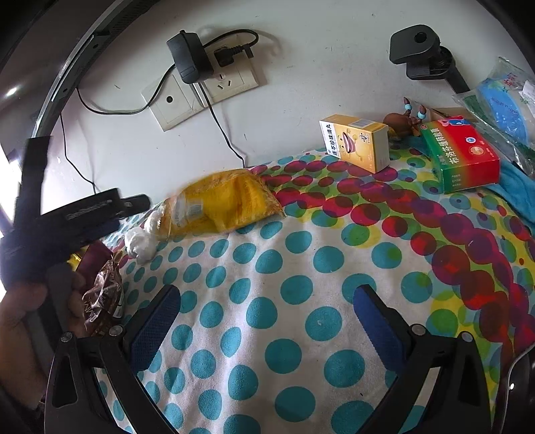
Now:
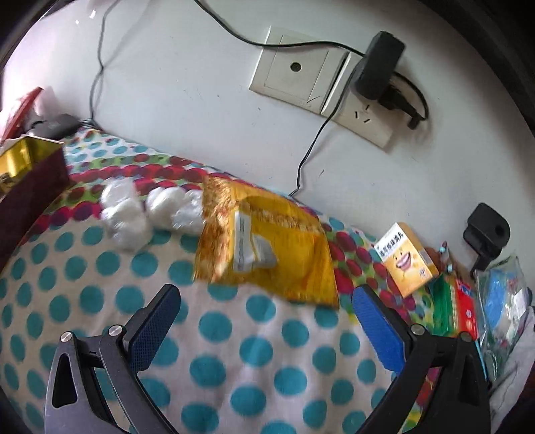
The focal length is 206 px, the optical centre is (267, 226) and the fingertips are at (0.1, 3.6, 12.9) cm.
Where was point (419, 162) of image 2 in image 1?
[298, 64]
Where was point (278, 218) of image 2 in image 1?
[205, 187]
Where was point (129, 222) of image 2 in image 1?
[139, 245]
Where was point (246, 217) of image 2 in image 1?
[181, 200]
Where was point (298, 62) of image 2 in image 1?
[168, 96]
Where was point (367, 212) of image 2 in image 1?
[305, 132]
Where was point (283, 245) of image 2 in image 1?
[212, 199]
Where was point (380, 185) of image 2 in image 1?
[291, 107]
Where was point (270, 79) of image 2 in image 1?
[166, 117]
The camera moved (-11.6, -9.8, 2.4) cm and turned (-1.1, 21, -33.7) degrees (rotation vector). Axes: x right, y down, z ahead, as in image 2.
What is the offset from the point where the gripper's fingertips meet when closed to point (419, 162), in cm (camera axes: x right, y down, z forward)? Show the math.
Match in image 1: (298, 64)
Lens distortion: too large to triangulate
Depth by eye ≈ 19.8 cm
Right of the camera ≈ 19.2 cm
Down from the camera ≈ -8.1 cm
From the fingertips = (right, down, depth) - fingertips = (19.2, -8.1, 19.8) - (0.1, 3.6, 12.9) = (19.1, -11.7, 6.9) cm
Between the fingers? no
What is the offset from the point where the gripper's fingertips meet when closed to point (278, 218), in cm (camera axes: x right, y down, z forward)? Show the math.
Match in image 1: (205, 187)
Lens distortion: small
Without the rotation = (205, 187) rotated by (1.1, -21, 33.7) degrees = (155, 119)
Shift in x = 155 - 278 = -123 px
Pixels from centre = 155 - 267 = -112 px
Depth = (focal length × move right - pixels from centre × move ahead) / shift = (206 × (-11.6) - (-112) × 2.4) / (-123) = (-2389.6 - (-268.8)) / (-123) = -2120.8 / (-123) = 17.2 cm
Right of the camera = (x - centre x) × depth / focal length = (278 - 267) × 17.2 / 206 = 0.9 cm
Down from the camera = (y - centre y) × depth / focal length = (218 - 226) × 17.2 / 206 = -0.7 cm
From the fingertips = (right, down, depth) - fingertips = (0.9, -0.7, 17.2) - (0.1, 3.6, 12.9) = (0.8, -4.3, 4.3) cm
Between the fingers? no
